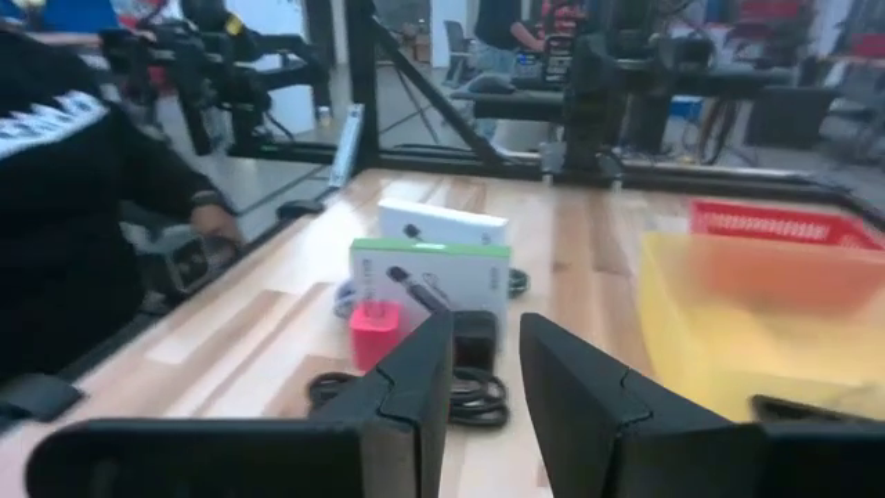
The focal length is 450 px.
Is nudging the pink block located at (x=376, y=336) to the left in the camera frame the way to close the gap between it and the gripper? no
Suppose the picture were reflected as in a mirror. Where would the gripper sit relative to the pink block located at (x=376, y=336), right or left? left
